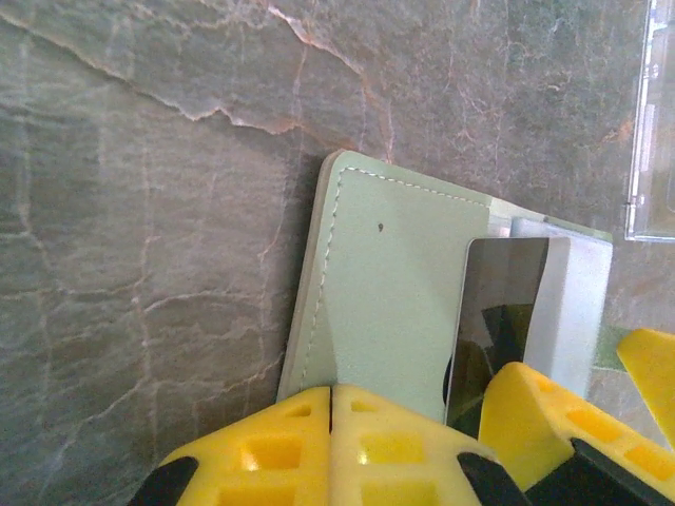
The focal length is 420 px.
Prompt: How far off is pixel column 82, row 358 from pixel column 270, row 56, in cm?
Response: 6.1

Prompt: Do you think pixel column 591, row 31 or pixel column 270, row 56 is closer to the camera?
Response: pixel column 270, row 56

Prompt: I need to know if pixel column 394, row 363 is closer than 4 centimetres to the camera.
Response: No

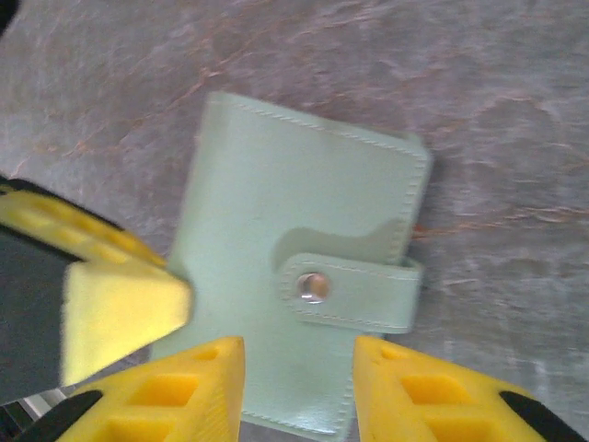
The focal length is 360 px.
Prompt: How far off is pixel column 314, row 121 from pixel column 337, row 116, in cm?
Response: 3.2

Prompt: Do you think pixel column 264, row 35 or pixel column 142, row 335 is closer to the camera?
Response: pixel column 142, row 335

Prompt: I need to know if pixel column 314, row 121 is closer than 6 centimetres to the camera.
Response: No

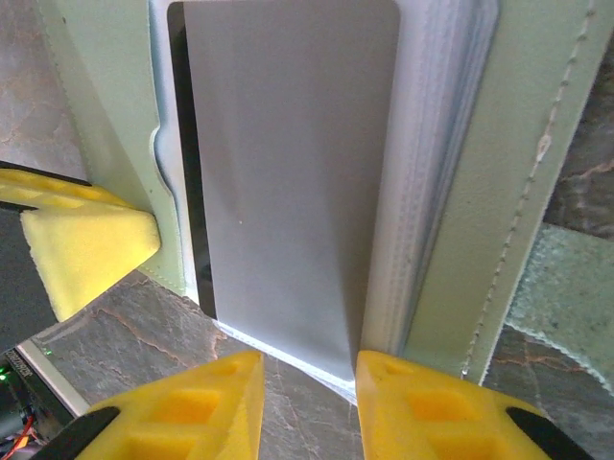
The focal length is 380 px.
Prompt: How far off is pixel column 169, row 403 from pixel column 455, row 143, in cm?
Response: 7.1

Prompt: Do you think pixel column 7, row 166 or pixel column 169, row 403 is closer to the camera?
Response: pixel column 169, row 403

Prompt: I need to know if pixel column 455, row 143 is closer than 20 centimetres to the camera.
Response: Yes

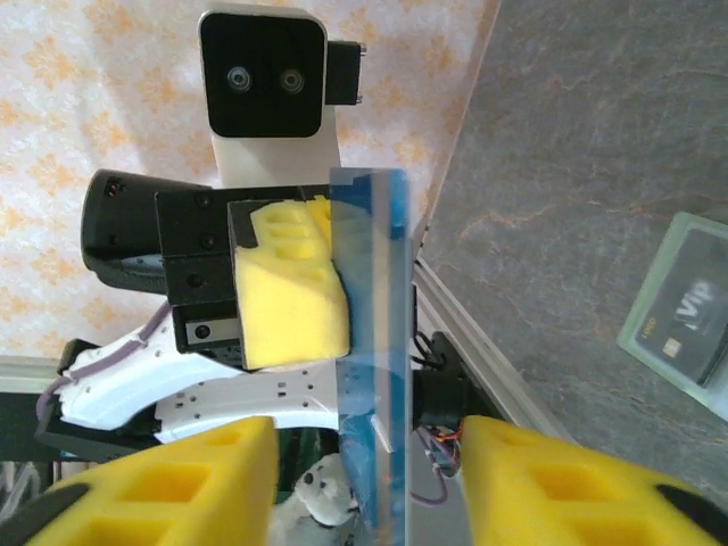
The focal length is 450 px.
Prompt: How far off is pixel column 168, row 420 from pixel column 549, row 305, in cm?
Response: 37.9

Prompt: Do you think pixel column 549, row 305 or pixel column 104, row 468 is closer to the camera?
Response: pixel column 104, row 468

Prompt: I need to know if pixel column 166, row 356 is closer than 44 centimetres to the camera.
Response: Yes

